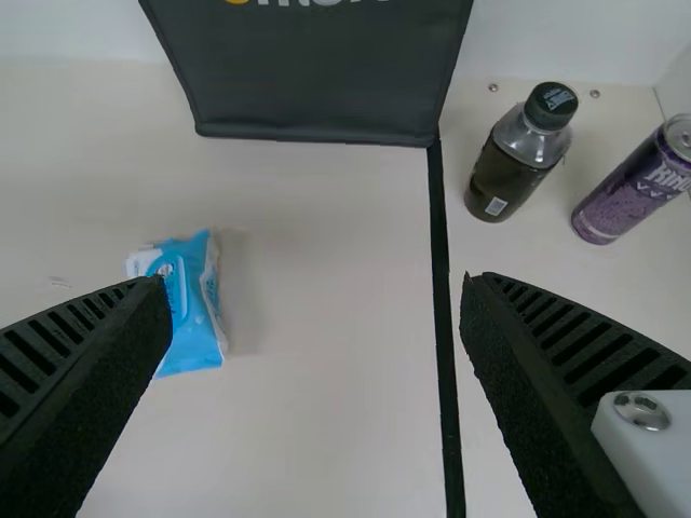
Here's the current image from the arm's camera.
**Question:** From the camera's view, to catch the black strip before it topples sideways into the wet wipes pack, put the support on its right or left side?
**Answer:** Left

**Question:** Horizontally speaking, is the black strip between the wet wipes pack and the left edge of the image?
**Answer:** No

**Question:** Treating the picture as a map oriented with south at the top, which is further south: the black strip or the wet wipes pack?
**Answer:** The black strip

